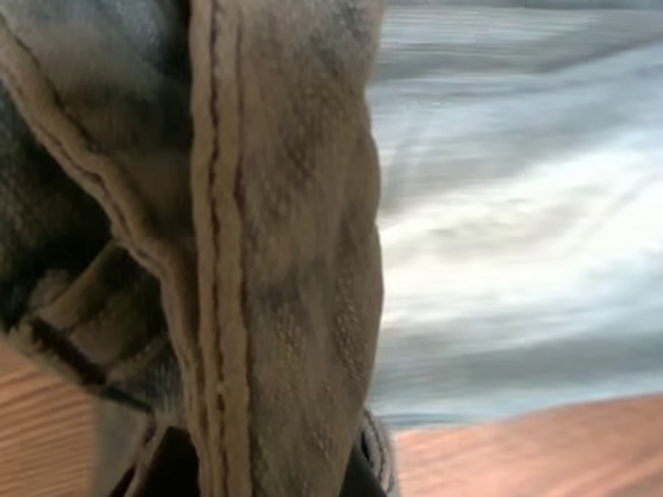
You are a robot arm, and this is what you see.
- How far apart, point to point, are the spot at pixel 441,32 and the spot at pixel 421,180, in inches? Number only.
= 2.8
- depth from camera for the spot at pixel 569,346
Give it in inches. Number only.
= 13.6
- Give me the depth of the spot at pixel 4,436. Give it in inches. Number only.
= 12.8
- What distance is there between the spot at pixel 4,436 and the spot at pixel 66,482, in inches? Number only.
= 1.6
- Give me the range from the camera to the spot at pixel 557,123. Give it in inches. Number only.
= 12.5
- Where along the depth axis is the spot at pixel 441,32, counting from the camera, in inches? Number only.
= 12.1
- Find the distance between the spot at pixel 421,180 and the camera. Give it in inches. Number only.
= 12.4
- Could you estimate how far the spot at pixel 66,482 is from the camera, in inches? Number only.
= 13.2
